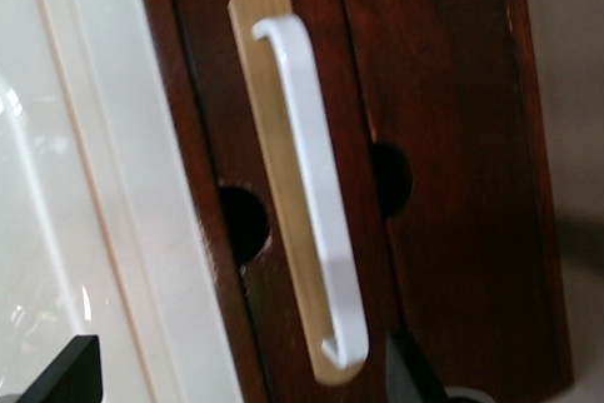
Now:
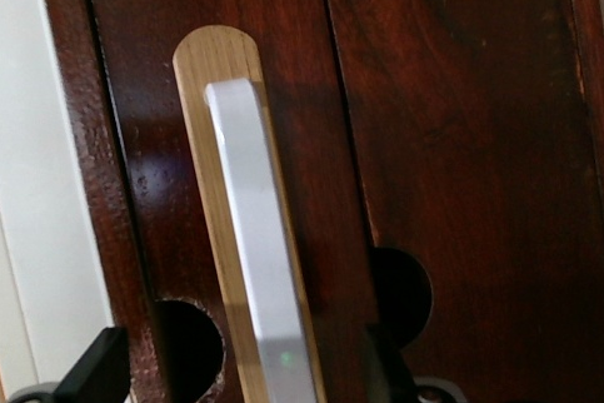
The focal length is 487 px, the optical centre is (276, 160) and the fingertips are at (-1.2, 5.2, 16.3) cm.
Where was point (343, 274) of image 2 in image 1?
[352, 163]
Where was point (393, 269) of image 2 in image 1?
[384, 154]
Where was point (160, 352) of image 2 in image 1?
[224, 225]
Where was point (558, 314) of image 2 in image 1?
[496, 189]
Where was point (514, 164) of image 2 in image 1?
[466, 82]
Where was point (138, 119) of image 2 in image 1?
[205, 48]
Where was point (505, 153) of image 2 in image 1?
[460, 74]
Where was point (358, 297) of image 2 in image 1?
[362, 180]
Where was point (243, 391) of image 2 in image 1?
[287, 253]
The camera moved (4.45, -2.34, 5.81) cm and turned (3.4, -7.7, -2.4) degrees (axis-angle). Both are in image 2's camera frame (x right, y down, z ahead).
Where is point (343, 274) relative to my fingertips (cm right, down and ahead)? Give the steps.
In image 1: (352, 163)
Lens distortion: small
With the camera's turn undone = (352, 163) rotated by (-3.4, 7.7, 2.4) degrees = (420, 197)
Parallax in x = 420 − 343 = 77 px
Pixels from centre = 420 − 276 = 144 px
Depth = (focal length × move right − pixels from centre × move ahead) ÷ parallax = (487 × 4.45 − 144 × 5.81) ÷ 77 = (2167.15 − 836.64) ÷ 77 = 1330.51 ÷ 77 = 17.3 cm
Right of the camera = (x − centre x) × depth ÷ focal length = (343 − 276) × 17.3 ÷ 487 = 2.4 cm
Down from the camera = (y − centre y) × depth ÷ focal length = (274 − 160) × 17.3 ÷ 487 = 4.0 cm
From the fingertips = (right, down, depth) − fingertips = (2.4, 4.0, 17.3) − (-1.2, 5.2, 16.3) = (3.6, -1.2, 1.0) cm
Between the fingers? maybe
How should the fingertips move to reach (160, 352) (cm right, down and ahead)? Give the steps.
In image 1: (224, 225)
Lens distortion: small
With the camera's turn undone = (224, 225) rotated by (-3.4, 7.7, 2.4) degrees = (286, 253)
Parallax in x = 286 − 160 = 126 px
Pixels from centre = 286 − 276 = 10 px
Depth = (focal length × move right − pixels from centre × move ahead) ÷ parallax = (487 × 4.45 − 10 × 5.81) ÷ 126 = (2167.15 − 58.1) ÷ 126 = 2109.05 ÷ 126 = 16.7 cm
Right of the camera = (x − centre x) × depth ÷ focal length = (160 − 276) × 16.7 ÷ 487 = -4.0 cm
Down from the camera = (y − centre y) × depth ÷ focal length = (352 − 160) × 16.7 ÷ 487 = 6.6 cm
From the fingertips = (right, down, depth) − fingertips = (-4.0, 6.6, 16.7) − (-1.2, 5.2, 16.3) = (-2.8, 1.4, 0.4) cm
Between the fingers? maybe
